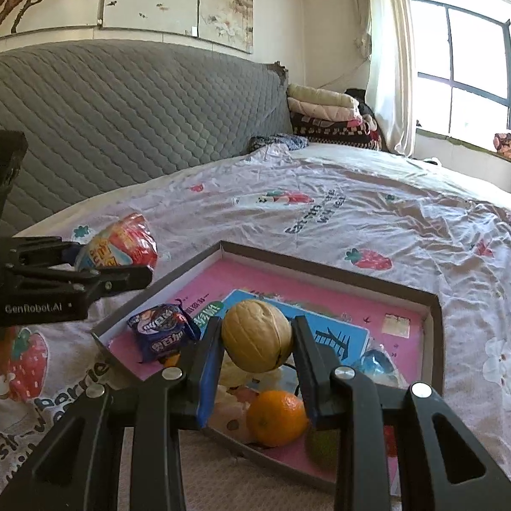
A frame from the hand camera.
> With sorted(objs, key=lambda o: -o.x), would the dark blue snack packet located at (162, 331) appear after or before a detection at the image's centre column?
after
> To slip past the dark blue snack packet located at (162, 331) without contact, should the gripper travel along the left or right part of the frame?
right
> If the items were numbered upward starting from the bottom of the picture, which of the orange located at (276, 417) or the walnut located at (257, 335) gets the smaller number?
the orange
> Under the convention that brightness falls off with distance from the lens in a depth image, which object shows up more dimly, the walnut located at (257, 335) or the dark blue snack packet located at (162, 331)?
the dark blue snack packet
> Which fits the blank to make this false, farther from or closer to: 'the walnut located at (257, 335) is ___ the camera than the dark blue snack packet located at (162, 331)'?
farther from
